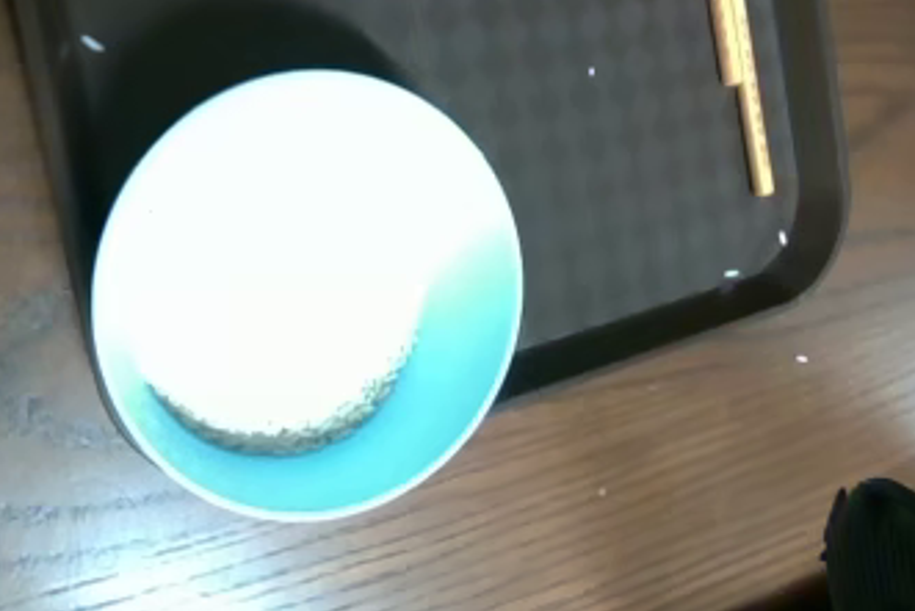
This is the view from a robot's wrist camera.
How far forward is the bowl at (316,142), measured from the fingertips along where the gripper points?
(1) 172 mm (2) 335 mm
-> (1)
sideways offset the bowl vs gripper
(1) left: 28 mm (2) right: 28 mm
-> (1)
